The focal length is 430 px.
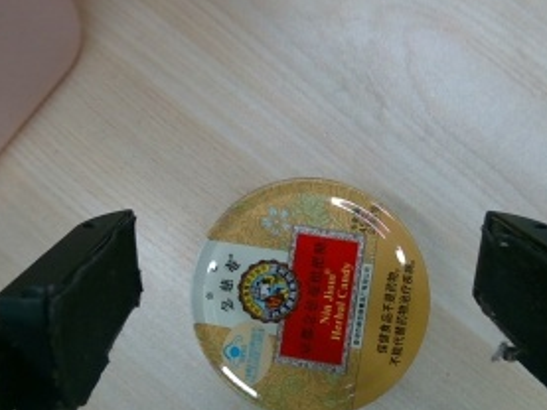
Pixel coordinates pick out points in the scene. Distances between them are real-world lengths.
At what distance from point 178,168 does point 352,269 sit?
0.229 feet

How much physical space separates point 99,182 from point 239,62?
66 millimetres

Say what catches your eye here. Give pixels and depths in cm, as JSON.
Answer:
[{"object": "tin", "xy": [311, 296], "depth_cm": 12.6}]

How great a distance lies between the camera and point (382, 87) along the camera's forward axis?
0.149m

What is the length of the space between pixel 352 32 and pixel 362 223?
7.0 centimetres

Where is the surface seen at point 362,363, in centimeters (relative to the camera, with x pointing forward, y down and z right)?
(12.4, 4.6, 2.6)

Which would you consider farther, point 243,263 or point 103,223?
point 243,263

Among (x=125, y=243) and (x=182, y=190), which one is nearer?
(x=125, y=243)

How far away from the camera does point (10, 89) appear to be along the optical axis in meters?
0.133

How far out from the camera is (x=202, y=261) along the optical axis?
12.7 centimetres

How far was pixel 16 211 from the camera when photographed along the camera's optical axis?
0.504ft

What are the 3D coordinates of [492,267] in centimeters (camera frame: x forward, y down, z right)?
(8.3, 1.2, 4.2)

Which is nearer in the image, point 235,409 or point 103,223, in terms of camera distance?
point 103,223

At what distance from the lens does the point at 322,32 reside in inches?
5.92

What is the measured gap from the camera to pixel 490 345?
0.145 metres

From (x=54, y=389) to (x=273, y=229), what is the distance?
74 millimetres

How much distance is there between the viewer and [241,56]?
0.152 metres

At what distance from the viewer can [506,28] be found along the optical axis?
5.80 inches
